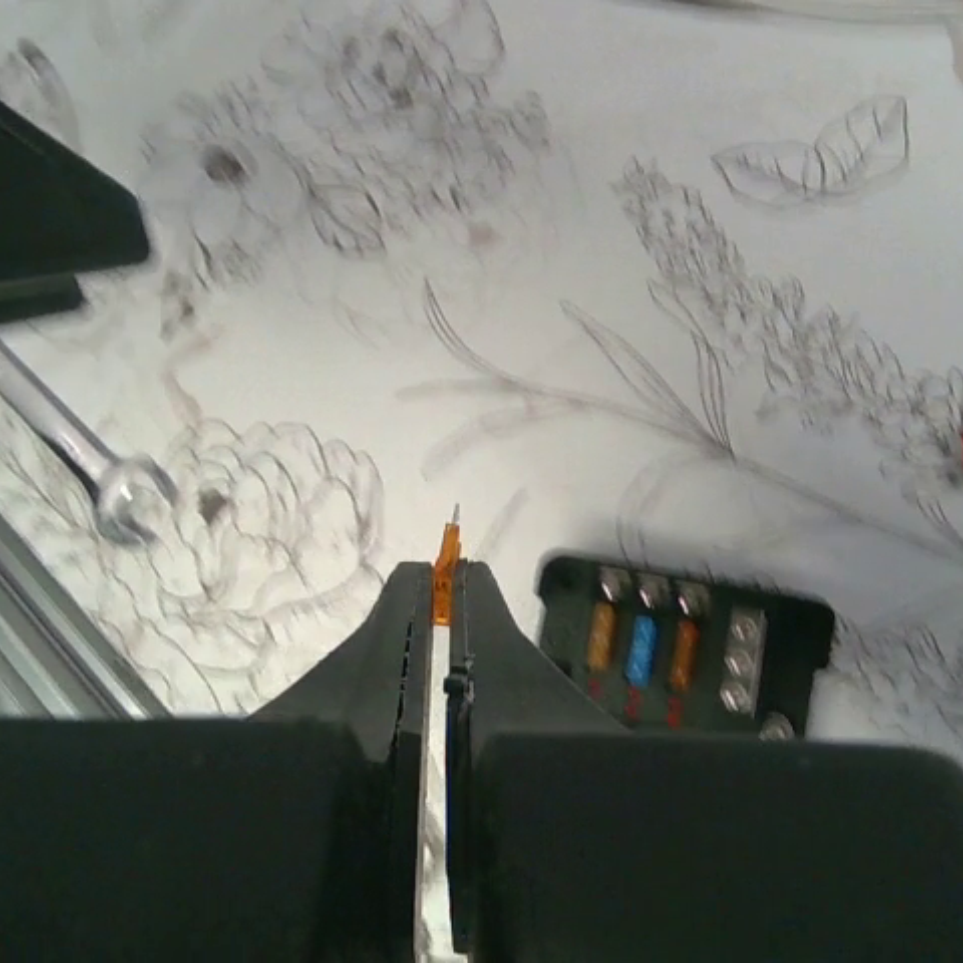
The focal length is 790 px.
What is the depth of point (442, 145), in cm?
32.3
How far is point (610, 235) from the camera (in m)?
0.30
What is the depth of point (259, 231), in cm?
34.2
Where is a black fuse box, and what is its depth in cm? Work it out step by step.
Location: (727, 657)
Opposite edges: (543, 633), (813, 673)
Apparent size = sqrt((813 - 543)**2 + (673 - 633)**2) = 273 px
Actual size ~ 8.4 cm
Distance = focal length * actual size / apparent size = 790 * 8.4 / 273 = 24.3 cm
